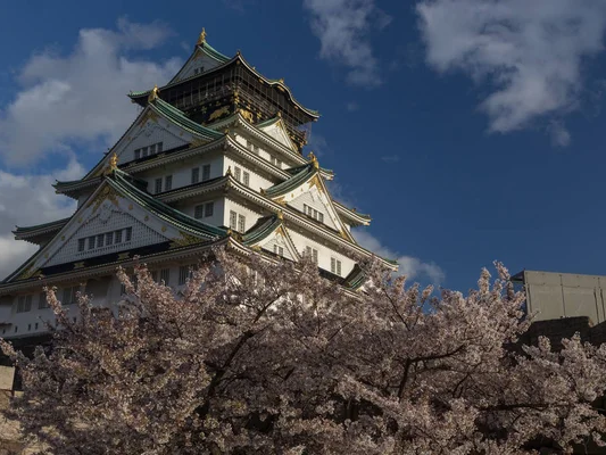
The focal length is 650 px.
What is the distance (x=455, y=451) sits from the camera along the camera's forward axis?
10.5 m

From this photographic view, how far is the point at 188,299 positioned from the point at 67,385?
280 cm

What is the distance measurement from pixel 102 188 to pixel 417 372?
1124 inches

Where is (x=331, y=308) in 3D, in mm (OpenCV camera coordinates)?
(564, 1616, 12986)

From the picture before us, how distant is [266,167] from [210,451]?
28.9 m

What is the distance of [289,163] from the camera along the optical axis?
45.1 m

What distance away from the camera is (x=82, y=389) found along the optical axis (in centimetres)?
1287

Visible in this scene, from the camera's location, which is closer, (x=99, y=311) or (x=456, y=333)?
(x=456, y=333)

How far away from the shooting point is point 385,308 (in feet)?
39.9

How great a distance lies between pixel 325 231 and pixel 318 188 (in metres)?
3.44

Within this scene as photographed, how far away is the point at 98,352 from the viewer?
38.2ft

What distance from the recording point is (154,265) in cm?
3280

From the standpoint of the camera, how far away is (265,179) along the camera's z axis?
135ft

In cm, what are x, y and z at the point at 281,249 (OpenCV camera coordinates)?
(-117, 119, 3511)

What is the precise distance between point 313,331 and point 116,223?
2600cm

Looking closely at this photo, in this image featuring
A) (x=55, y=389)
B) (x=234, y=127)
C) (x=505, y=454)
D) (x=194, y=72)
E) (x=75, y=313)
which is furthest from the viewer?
(x=194, y=72)

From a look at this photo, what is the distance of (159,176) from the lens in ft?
133

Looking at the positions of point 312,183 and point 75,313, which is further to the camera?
point 312,183

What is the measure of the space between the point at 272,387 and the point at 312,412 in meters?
0.94

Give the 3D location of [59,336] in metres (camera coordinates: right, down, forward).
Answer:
(-5.80, 2.59, 15.47)

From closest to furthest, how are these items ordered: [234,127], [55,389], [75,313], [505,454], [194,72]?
[505,454] → [55,389] → [75,313] → [234,127] → [194,72]

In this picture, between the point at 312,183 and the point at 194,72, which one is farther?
the point at 194,72

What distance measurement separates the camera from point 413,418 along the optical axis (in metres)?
10.4
